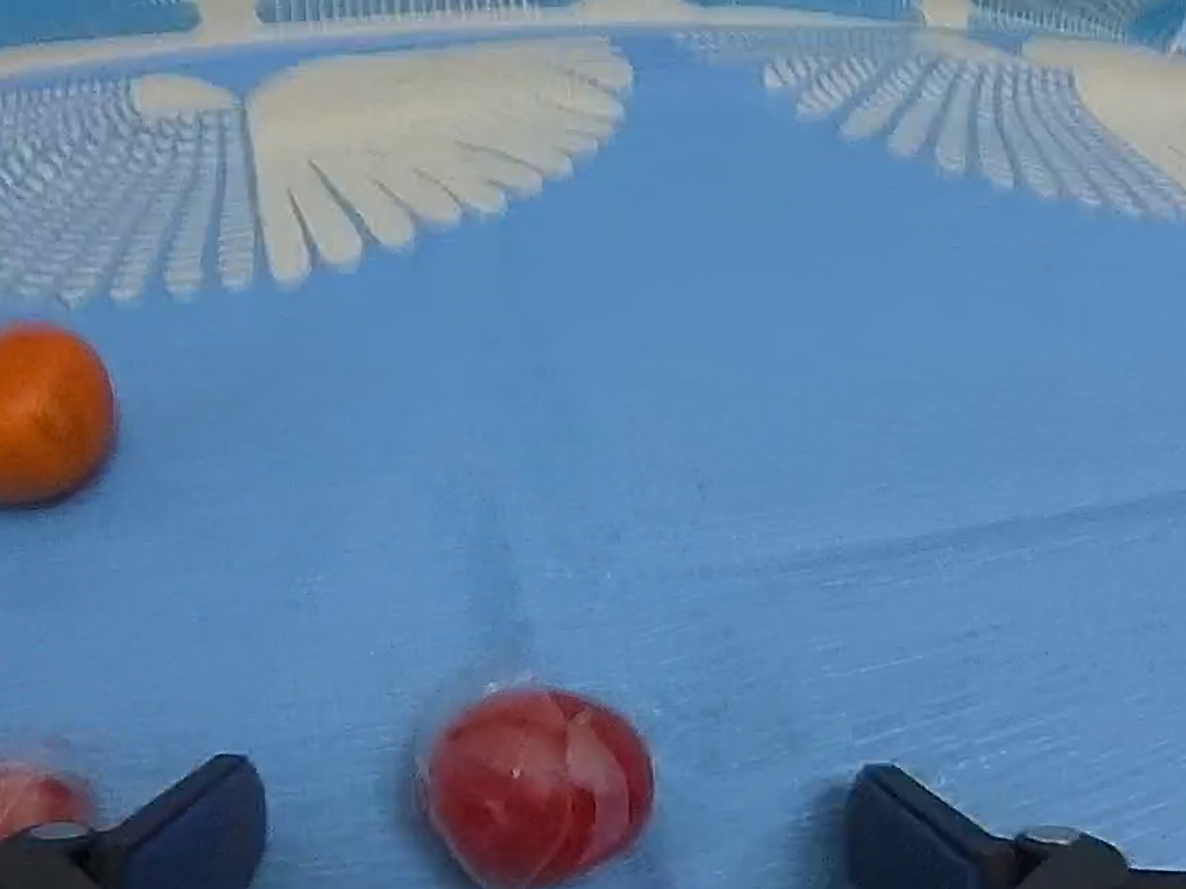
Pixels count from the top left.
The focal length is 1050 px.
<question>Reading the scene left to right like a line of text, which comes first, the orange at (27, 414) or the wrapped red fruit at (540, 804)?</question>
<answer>the orange</answer>
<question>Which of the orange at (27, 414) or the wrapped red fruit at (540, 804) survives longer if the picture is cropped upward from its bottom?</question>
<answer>the orange</answer>
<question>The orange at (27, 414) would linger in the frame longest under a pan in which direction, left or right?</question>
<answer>left</answer>
